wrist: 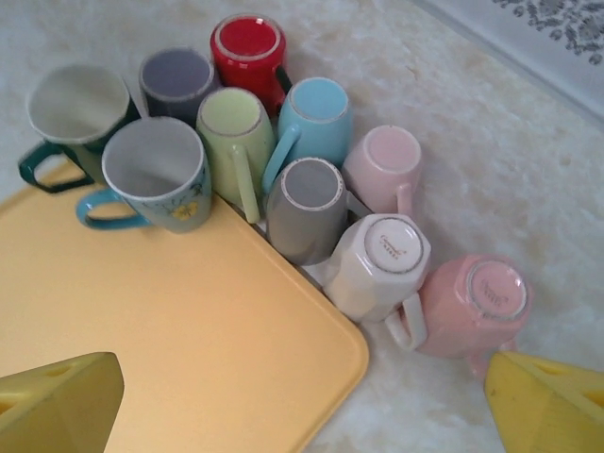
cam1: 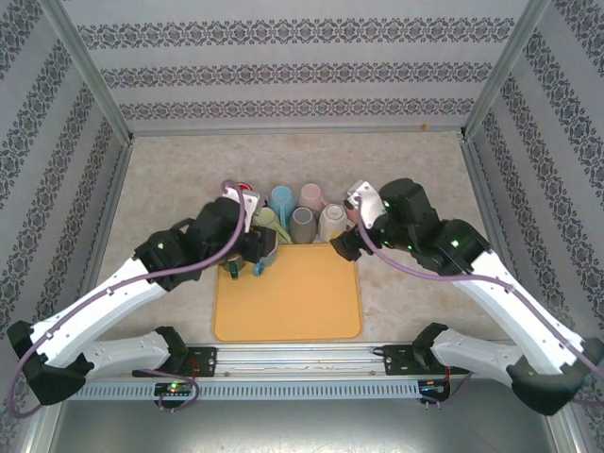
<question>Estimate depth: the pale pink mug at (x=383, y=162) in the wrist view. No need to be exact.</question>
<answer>About 323 millimetres</answer>
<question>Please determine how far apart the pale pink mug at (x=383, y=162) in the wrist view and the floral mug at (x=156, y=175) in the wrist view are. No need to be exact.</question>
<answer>About 218 millimetres</answer>
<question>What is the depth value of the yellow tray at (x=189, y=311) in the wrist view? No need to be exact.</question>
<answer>About 357 millimetres</answer>
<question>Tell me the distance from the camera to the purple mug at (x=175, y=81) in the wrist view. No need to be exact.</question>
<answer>About 364 millimetres</answer>
